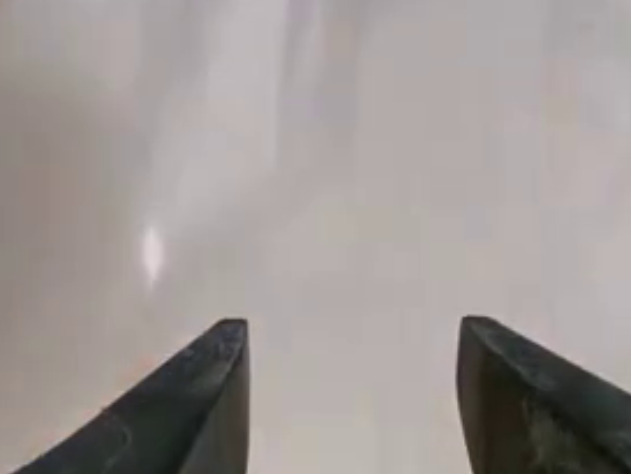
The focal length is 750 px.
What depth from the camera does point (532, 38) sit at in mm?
516

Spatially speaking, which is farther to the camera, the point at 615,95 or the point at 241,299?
the point at 615,95

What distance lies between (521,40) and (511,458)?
47.1 centimetres

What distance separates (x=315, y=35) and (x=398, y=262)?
171 millimetres

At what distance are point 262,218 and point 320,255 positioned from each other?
1.38 inches

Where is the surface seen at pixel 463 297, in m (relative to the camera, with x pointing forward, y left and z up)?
(0.379, -0.074, -0.030)

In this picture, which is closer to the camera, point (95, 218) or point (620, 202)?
point (95, 218)

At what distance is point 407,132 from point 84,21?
20.2 cm

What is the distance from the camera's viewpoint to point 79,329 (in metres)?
0.326

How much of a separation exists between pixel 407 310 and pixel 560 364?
0.284m

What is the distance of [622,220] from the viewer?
17.08 inches

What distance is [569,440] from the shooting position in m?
0.070

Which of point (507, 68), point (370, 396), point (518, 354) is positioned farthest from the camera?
point (507, 68)

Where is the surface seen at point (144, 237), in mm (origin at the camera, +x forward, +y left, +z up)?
(358, 83, 0)

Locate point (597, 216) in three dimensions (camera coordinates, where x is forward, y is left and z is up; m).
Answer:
(0.432, -0.160, 0.012)

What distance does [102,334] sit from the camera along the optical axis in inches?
12.91

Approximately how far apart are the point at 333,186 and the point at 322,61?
0.098 metres

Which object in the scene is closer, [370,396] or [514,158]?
[370,396]

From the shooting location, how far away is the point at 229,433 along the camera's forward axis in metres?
0.084

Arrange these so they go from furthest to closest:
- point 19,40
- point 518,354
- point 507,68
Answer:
point 507,68
point 19,40
point 518,354

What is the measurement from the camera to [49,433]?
0.299 metres

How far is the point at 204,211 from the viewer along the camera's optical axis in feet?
1.225

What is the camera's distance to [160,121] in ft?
1.324
